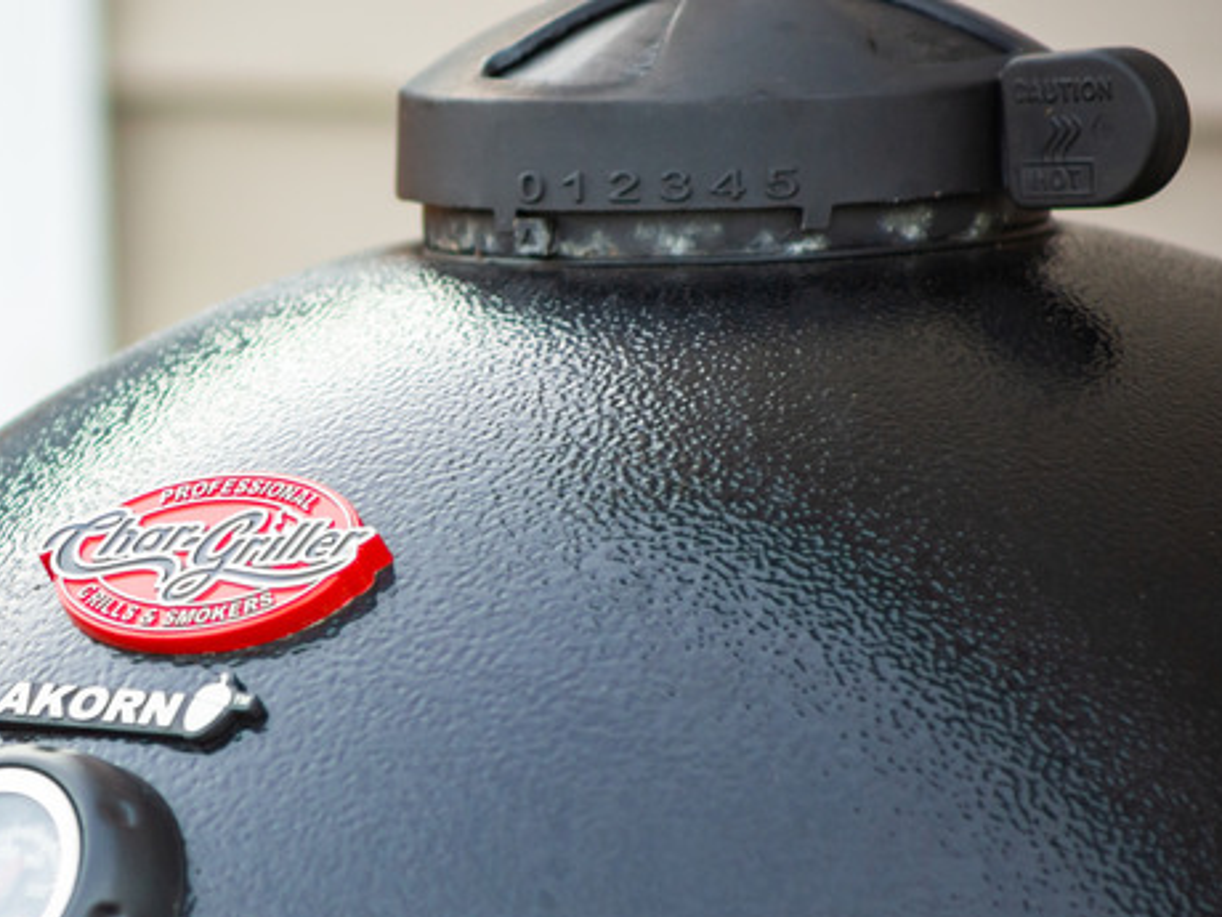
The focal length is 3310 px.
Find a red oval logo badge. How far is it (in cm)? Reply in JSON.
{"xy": [213, 564], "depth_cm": 89.0}
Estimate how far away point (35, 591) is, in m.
0.921
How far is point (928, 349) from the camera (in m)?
0.909
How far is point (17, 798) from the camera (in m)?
0.846
